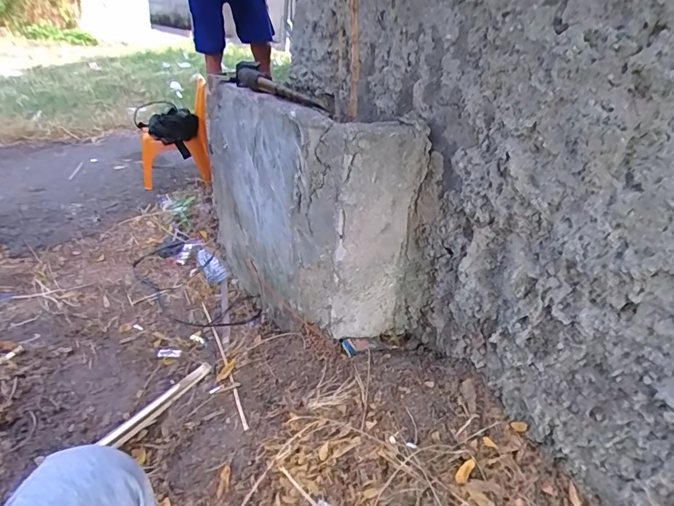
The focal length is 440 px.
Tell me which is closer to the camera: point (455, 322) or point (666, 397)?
point (666, 397)

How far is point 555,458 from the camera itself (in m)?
0.857

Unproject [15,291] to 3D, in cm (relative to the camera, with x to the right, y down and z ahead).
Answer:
(-98.6, 11.9, 134.5)

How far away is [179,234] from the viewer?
5.176 ft

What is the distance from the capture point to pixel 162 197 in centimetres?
178.6

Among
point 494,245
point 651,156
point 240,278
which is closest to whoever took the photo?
point 651,156

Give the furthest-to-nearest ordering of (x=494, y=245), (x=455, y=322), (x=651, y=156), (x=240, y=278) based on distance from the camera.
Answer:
(x=240, y=278) → (x=455, y=322) → (x=494, y=245) → (x=651, y=156)

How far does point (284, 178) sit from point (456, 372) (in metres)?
0.592

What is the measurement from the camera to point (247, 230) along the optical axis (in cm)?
128.1

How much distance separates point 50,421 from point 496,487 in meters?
0.944

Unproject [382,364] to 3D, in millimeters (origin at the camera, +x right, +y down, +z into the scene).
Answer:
(107, 263, 1036)

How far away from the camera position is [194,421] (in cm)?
96.6

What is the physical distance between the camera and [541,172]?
2.525 ft

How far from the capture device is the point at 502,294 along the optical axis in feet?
2.988

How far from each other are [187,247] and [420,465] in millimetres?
1045

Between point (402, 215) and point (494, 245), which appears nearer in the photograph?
point (494, 245)

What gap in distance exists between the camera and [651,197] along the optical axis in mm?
642

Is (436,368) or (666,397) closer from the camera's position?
(666,397)

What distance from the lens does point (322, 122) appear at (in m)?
0.905

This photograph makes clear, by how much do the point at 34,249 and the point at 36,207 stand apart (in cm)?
28.3

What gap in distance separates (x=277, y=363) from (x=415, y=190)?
532 mm

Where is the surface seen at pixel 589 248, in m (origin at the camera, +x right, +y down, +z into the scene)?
(0.419, -0.008, 0.728)

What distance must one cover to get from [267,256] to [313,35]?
0.637 meters
